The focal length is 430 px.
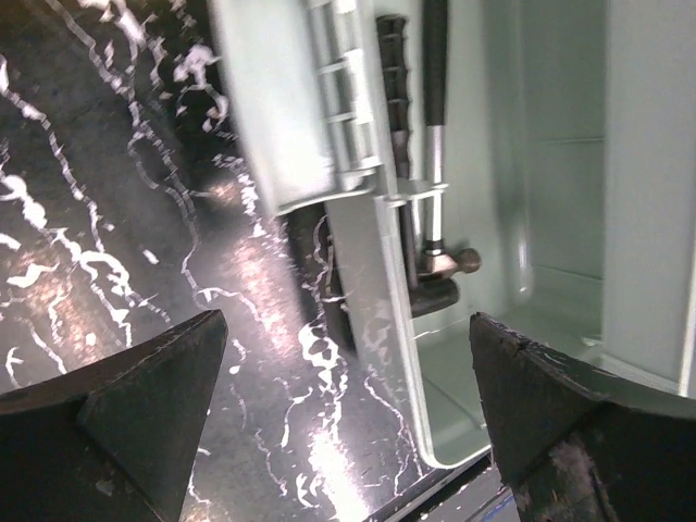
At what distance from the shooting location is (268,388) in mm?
307

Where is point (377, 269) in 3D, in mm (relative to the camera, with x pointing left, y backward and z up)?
(-15, -221, -2)

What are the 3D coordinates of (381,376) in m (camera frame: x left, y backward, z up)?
(-0.021, -0.278, -0.073)

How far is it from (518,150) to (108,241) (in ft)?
1.029

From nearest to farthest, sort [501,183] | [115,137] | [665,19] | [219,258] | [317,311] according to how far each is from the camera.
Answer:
[665,19] → [115,137] → [219,258] → [317,311] → [501,183]

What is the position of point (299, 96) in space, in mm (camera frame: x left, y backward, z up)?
(21, -177, 71)

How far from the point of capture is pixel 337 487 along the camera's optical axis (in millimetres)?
357

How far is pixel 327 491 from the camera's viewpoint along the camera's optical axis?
0.353 m

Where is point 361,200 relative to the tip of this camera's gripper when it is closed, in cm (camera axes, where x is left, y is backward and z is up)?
(-0.8, -6.5, 5.2)

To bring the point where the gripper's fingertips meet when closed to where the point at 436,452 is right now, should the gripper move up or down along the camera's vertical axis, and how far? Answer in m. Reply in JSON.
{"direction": "down", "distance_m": 0.089}

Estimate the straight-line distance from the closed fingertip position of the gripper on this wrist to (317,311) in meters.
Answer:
0.164

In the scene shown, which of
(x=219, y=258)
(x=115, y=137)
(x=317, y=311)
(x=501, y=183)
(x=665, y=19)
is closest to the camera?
(x=665, y=19)

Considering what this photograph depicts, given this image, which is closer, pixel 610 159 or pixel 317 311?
pixel 610 159

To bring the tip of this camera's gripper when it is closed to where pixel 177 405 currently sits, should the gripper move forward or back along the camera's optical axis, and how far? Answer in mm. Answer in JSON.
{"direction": "back", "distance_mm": 41}

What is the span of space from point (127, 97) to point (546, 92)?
0.293m

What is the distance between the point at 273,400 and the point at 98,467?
24.5 centimetres

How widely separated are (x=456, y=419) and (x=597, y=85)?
245 millimetres

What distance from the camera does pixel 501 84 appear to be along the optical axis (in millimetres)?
333

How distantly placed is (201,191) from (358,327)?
137 millimetres

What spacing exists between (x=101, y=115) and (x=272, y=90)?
11.7 centimetres

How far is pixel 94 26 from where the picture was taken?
21.7cm

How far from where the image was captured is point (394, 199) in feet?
0.624

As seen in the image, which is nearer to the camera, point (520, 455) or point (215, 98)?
point (520, 455)

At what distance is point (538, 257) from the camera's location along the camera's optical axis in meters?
0.375

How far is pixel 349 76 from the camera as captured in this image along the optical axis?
0.175 m

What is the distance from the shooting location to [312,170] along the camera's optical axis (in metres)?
0.186

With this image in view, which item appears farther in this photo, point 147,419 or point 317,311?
point 317,311
